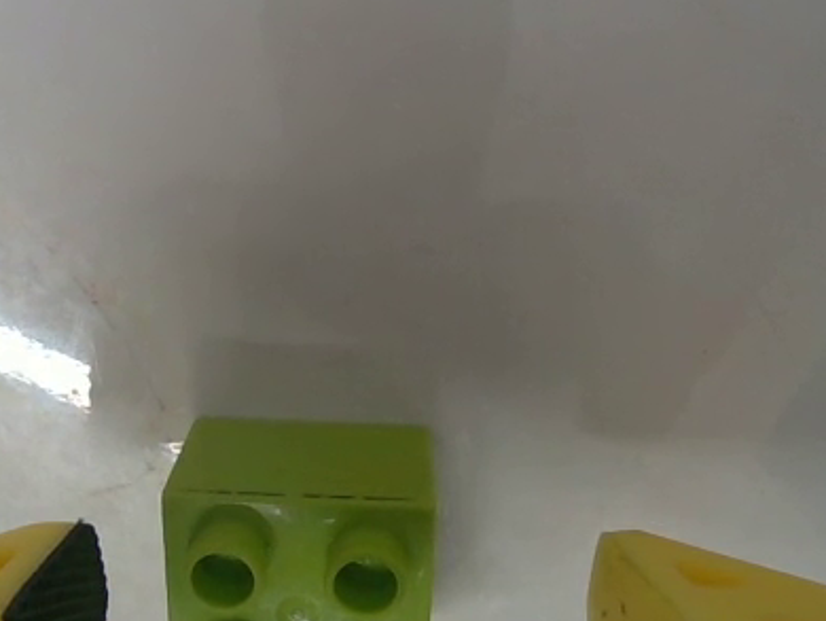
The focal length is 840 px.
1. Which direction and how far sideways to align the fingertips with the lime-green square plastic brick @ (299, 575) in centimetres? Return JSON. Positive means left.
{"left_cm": 0.5}
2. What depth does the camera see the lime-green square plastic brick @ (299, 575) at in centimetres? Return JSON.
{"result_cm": 9.6}
